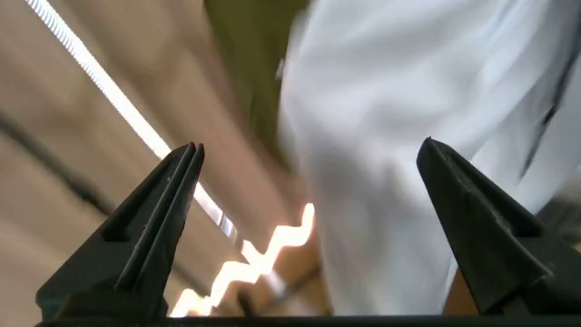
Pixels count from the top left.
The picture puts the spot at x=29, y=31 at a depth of 49.9 cm.
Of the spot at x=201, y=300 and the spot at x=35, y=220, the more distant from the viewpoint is the spot at x=201, y=300.
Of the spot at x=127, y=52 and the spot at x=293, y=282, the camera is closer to the spot at x=127, y=52.
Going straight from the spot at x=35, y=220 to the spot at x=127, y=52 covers 46.2 cm.
